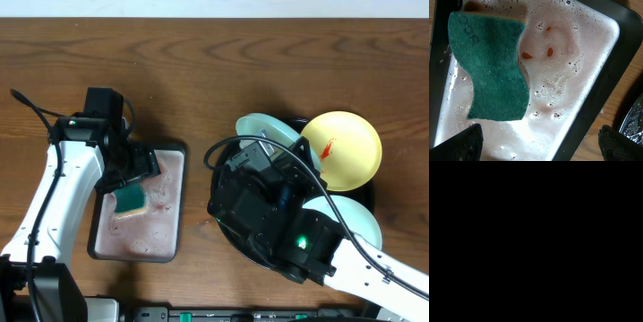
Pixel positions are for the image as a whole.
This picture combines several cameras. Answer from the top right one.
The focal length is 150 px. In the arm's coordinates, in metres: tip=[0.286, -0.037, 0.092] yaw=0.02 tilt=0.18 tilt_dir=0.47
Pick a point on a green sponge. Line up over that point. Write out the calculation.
Green sponge: pixel (493, 67)
Where the gripper would land: (529, 87)
Gap right in the image ~ -0.035 m
Gap up in the image ~ 0.026 m
Image right, in the arm's axes = (cos(yaw), sin(yaw)) = (cos(0.02), sin(0.02)) = (1.000, 0.020)
Image up, in the arm's axes = (-sin(yaw), cos(yaw)) = (-0.020, 1.000)
Move = gap right * image right + gap up * image up = -0.035 * (1.000, 0.020) + 0.026 * (-0.020, 1.000) = (-0.036, 0.025) m
New position = tip + move = (0.286, -0.037) + (-0.036, 0.025) = (0.250, -0.012) m
Length of the move = sqrt((-0.036)**2 + 0.025**2) = 0.044 m
Already lined up (within 0.02 m)? 0.044 >= 0.02, so no
